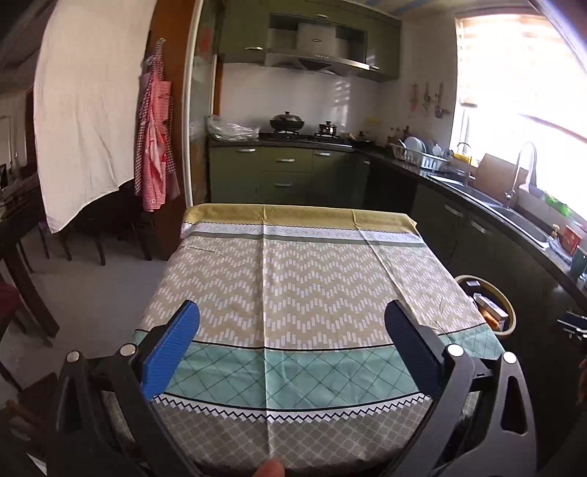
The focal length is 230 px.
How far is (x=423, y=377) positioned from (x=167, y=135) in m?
1.43

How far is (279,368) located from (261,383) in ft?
0.10

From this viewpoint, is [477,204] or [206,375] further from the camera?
[477,204]

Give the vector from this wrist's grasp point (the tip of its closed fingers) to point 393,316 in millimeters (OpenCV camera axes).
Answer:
(50, 2, -33)

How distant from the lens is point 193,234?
0.49 meters

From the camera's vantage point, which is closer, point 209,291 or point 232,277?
point 209,291

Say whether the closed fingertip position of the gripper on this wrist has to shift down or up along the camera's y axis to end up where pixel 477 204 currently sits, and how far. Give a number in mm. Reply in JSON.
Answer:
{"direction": "up", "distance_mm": 190}

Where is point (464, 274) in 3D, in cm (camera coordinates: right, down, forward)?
(78.2, 15.3, 78.9)

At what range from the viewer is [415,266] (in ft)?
1.44

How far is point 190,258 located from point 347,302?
0.995ft

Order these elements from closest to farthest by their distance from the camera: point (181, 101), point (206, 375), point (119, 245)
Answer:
point (206, 375)
point (181, 101)
point (119, 245)

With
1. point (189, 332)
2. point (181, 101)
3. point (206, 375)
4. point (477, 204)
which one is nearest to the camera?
point (189, 332)

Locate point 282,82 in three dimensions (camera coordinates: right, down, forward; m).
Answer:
(-0.091, -1.594, 1.880)

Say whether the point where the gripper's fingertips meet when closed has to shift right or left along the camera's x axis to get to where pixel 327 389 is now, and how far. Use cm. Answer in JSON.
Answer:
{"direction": "right", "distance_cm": 4.1}

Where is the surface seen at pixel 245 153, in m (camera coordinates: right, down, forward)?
(-0.377, -0.711, 1.730)

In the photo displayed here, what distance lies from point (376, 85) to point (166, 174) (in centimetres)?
232.5

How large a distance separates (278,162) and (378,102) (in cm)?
142.4

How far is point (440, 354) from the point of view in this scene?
0.204 feet

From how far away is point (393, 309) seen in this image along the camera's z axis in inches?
3.87

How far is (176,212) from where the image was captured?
1339 millimetres

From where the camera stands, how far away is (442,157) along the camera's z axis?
53.50 inches

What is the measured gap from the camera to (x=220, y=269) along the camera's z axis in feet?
1.28

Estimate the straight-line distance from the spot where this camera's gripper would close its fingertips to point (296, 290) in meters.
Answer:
0.23

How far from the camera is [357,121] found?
2166 millimetres

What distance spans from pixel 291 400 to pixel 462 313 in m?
0.34

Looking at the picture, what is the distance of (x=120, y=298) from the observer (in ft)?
3.67

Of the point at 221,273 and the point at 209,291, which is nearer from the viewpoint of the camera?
the point at 209,291
